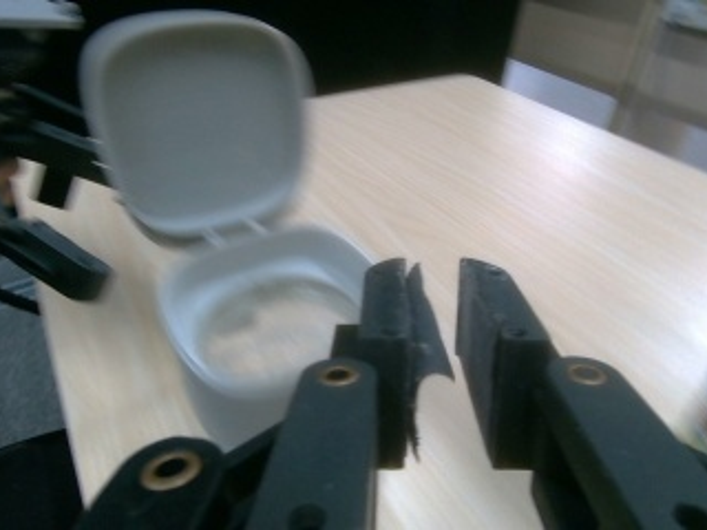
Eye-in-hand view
closest to cam between pixel (434, 259) and pixel (677, 157)?

pixel (434, 259)

closest to cam between pixel (579, 32) and pixel (699, 358)?

pixel (699, 358)

closest to cam between pixel (688, 129) and pixel (385, 67)?

pixel (385, 67)

